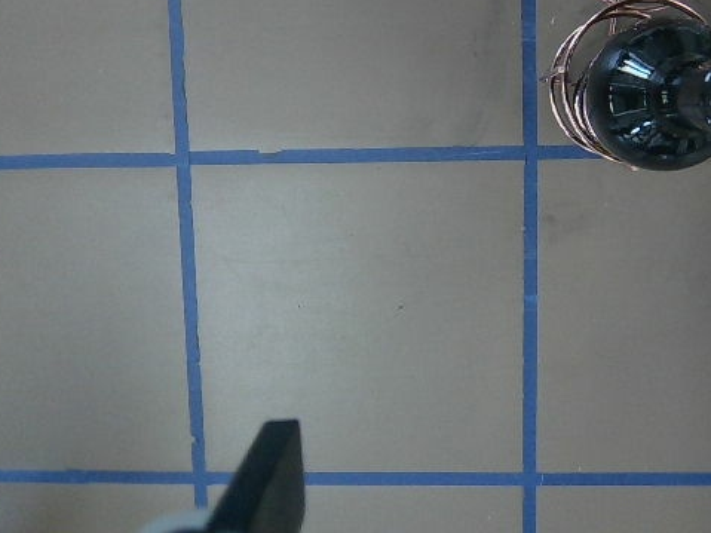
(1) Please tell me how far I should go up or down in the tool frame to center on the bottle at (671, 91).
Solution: up: 79 millimeters
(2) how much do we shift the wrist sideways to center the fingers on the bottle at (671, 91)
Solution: right: 73 millimeters
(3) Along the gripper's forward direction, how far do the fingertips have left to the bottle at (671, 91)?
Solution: 123 millimeters
